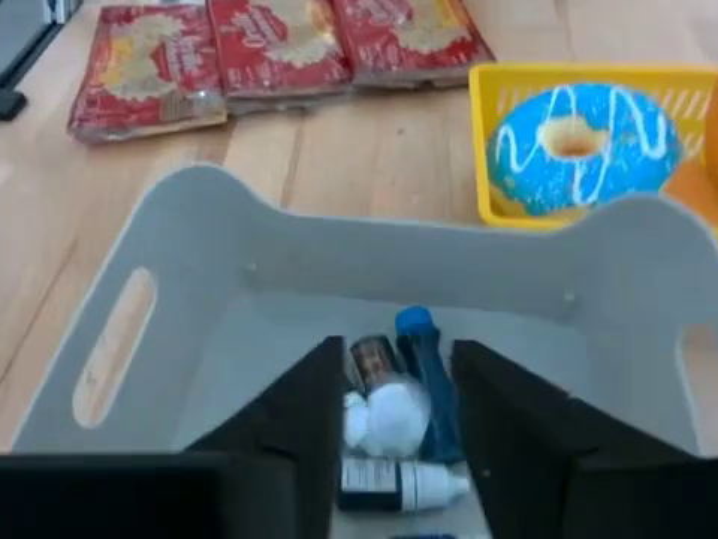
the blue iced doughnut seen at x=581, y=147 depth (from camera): 8.5 in
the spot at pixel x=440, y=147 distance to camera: 11.8 in
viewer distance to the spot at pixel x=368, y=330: 8.8 in
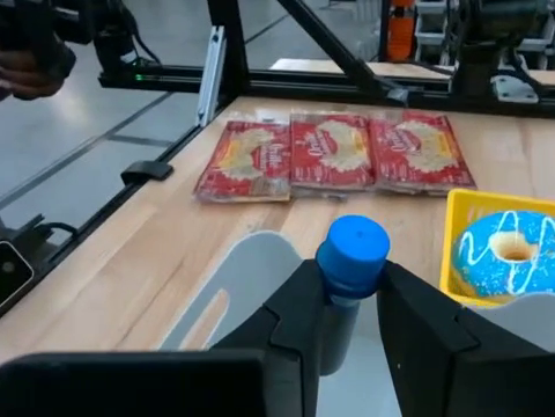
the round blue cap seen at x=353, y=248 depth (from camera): 3.5 in
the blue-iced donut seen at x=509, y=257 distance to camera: 9.2 in
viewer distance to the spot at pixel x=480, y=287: 8.8 in
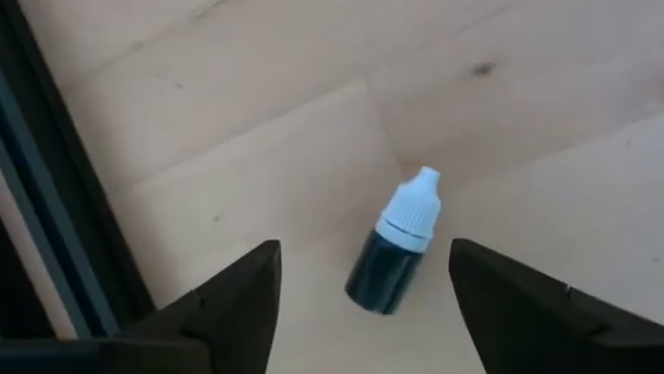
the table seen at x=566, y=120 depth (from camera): 4.9 in
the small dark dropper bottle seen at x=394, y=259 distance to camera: 5.4 in
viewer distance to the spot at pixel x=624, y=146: 4.8 in
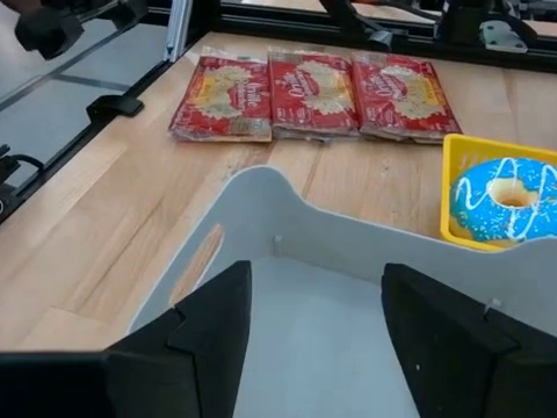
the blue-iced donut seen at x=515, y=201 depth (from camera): 9.6 in
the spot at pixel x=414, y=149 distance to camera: 14.5 in
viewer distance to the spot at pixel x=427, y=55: 19.6 in
